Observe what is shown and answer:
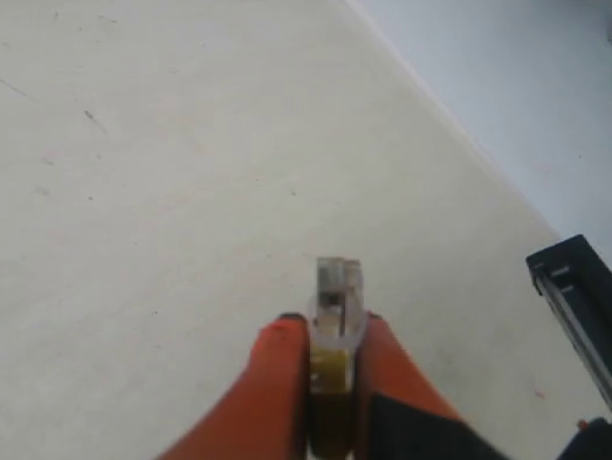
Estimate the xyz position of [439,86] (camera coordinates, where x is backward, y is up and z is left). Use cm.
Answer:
(-77.7, 19.7, -18.3)

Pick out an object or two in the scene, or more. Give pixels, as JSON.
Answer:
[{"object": "clear plug", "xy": [337, 285]}]

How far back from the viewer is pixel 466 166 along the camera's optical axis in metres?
0.729

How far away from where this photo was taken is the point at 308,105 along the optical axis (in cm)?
62.7

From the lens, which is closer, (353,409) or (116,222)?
(353,409)

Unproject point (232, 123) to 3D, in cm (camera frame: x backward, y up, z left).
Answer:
(-55.0, 10.2, 7.1)

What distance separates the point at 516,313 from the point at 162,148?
15.73 inches

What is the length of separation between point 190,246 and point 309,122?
0.742ft

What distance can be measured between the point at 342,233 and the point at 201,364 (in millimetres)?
197

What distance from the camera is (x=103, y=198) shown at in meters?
0.434

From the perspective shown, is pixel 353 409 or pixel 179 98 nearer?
pixel 353 409

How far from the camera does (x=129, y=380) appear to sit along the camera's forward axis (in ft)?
1.221

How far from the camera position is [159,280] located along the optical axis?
1.379ft

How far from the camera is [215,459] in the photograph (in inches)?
2.76

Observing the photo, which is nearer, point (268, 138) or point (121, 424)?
point (121, 424)

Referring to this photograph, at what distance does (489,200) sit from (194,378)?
45.8cm

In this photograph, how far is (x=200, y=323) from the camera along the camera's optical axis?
16.46 inches

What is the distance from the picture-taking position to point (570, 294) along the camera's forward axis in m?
0.206
